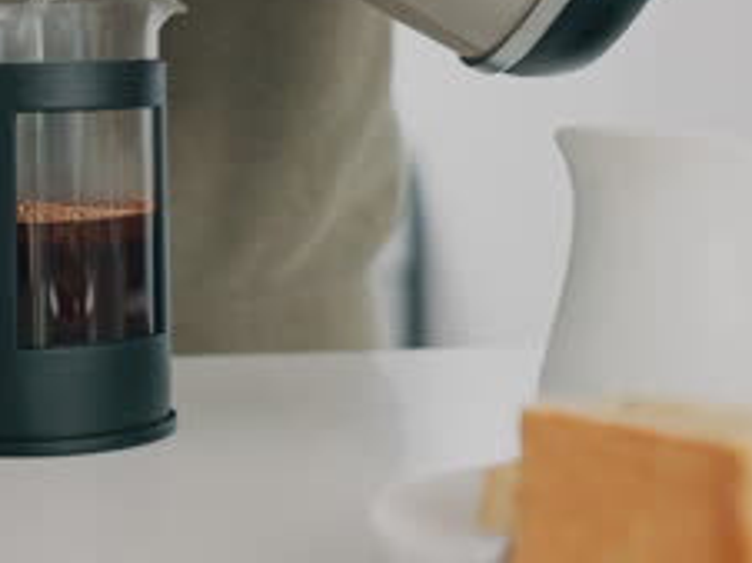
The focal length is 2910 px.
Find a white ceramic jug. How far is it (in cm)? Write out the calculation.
Position in the image: (677, 271)
Edge pixels: (643, 134), (707, 398)
Size in the image = √((707 − 643)² + (398 − 134)²) = 272 px
Actual size ≈ 9.4 cm
Depth = focal length × actual size ÷ size in the image = 2910 × 9.4 ÷ 272 = 100.6 cm
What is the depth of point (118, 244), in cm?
110.2
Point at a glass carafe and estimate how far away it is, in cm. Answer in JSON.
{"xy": [51, 171], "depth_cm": 108.9}
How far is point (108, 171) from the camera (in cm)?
110.8
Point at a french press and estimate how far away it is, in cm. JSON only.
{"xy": [24, 221], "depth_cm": 108.1}
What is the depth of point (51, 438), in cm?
108.3
